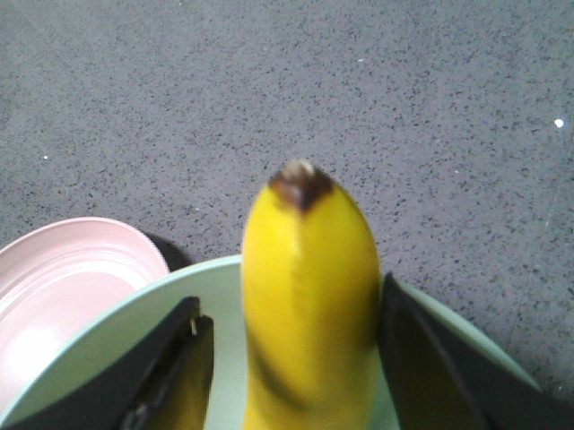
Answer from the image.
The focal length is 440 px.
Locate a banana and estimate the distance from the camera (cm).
(x=309, y=296), 10.7 cm
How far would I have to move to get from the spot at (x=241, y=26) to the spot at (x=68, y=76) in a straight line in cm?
approx. 20.2 cm
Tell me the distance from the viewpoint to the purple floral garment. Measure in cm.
no purple floral garment in view
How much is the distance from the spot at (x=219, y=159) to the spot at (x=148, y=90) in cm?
approx. 13.8 cm
